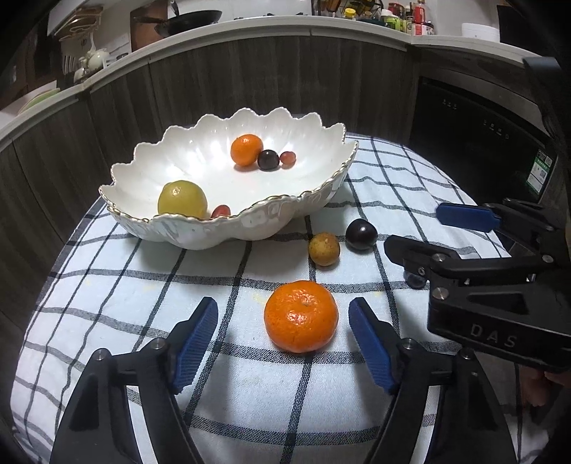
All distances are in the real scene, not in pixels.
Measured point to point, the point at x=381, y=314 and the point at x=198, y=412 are 14.0 cm apart.
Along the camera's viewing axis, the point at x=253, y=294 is 15.9 cm out.
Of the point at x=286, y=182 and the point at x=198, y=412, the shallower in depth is the point at x=198, y=412.
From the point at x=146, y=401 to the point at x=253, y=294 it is 11.8 cm.
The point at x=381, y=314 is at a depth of 14.0 cm.
